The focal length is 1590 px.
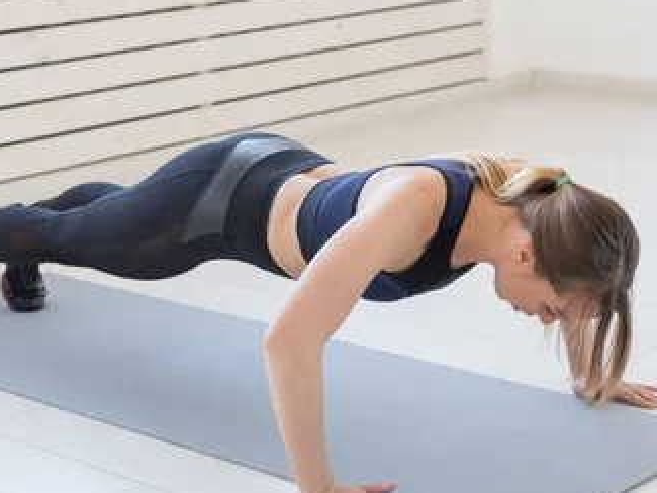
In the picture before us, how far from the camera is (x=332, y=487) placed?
2484 mm

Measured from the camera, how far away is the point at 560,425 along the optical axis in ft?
9.39

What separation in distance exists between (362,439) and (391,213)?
53 centimetres

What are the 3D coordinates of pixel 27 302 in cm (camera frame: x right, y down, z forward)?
(-68, 13, 361)

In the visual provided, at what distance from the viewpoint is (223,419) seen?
116 inches

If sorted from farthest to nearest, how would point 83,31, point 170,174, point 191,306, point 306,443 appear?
point 83,31, point 191,306, point 170,174, point 306,443

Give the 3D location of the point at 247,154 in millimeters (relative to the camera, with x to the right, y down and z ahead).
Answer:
(-148, -168, 2908)

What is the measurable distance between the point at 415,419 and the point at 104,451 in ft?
1.85

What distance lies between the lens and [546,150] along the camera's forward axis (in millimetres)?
5296

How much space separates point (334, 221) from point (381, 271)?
0.41 ft

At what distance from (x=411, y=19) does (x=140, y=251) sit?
3.19 metres

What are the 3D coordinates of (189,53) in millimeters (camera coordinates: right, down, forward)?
(-451, -624, 5147)

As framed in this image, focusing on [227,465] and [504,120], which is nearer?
[227,465]

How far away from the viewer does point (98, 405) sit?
3044mm

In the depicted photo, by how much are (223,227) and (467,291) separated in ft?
3.42

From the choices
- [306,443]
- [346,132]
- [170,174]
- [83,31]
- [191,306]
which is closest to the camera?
[306,443]

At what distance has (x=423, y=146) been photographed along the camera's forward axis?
212 inches

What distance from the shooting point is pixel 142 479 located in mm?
2709

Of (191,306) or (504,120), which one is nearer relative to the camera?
(191,306)

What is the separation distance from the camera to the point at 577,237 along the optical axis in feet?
7.82

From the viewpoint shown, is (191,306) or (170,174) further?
(191,306)

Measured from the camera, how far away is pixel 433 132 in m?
5.66

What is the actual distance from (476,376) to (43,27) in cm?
215
